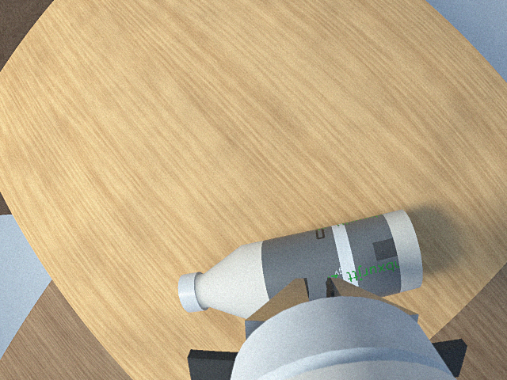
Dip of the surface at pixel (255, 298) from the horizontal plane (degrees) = 9
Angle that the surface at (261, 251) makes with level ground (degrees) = 57
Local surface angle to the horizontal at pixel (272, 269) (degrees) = 25
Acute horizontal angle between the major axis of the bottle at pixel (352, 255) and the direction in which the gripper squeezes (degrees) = 13
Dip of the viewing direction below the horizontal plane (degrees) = 79
